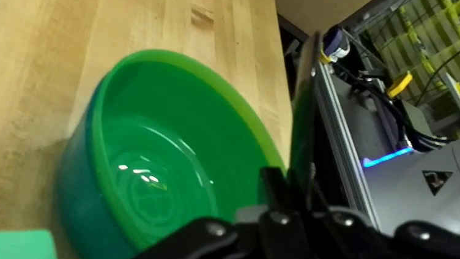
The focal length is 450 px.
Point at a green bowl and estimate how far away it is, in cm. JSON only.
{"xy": [169, 150], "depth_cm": 25.8}
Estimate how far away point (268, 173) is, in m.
0.161
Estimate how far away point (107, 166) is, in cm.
17.0
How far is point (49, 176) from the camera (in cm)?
21.7
